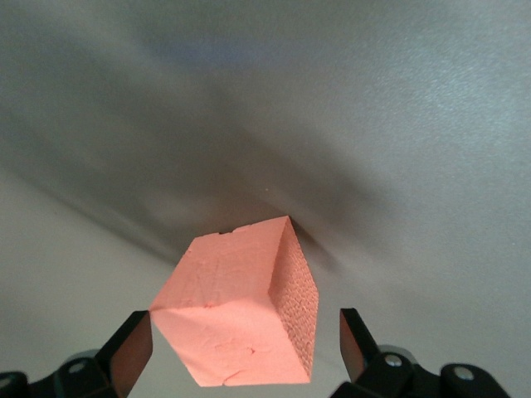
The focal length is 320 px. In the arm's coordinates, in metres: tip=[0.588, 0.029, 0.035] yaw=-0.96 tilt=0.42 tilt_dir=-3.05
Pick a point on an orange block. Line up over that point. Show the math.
Orange block: pixel (241, 319)
Going straight down, the gripper lands at: (246, 317)
Gap right in the picture: about 0.005 m
Gap up in the picture: about 0.022 m
Picture right, in the arm's axes = (cos(yaw), sin(yaw)) = (cos(-0.96), sin(-0.96)) = (0.574, -0.819)
Picture up, in the arm's axes = (-sin(yaw), cos(yaw)) = (0.819, 0.574)
Move = gap right * picture right + gap up * picture up = 0.005 * (0.574, -0.819) + 0.022 * (0.819, 0.574) = (0.021, 0.009) m
New position = tip + move = (0.588, 0.029) + (0.021, 0.009) = (0.609, 0.038) m
Distance to move = sqrt(0.021^2 + 0.009^2) = 0.023 m
Already lined up (within 0.02 m)? 0.023 >= 0.02, so no
